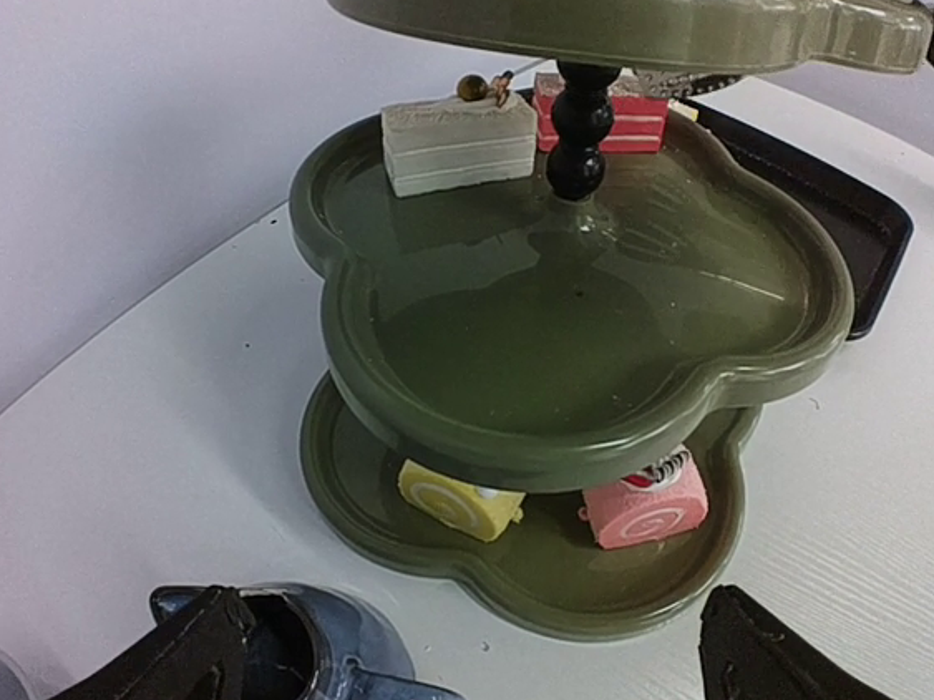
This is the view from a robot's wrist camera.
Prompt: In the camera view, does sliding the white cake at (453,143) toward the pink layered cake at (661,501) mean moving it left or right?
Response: Right.

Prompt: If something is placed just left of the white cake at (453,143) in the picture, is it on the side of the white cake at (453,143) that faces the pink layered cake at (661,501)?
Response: No.

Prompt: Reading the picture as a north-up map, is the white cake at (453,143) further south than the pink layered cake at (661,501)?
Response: No.

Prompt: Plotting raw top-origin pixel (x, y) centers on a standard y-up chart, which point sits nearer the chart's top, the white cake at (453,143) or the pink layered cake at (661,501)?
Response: The pink layered cake.

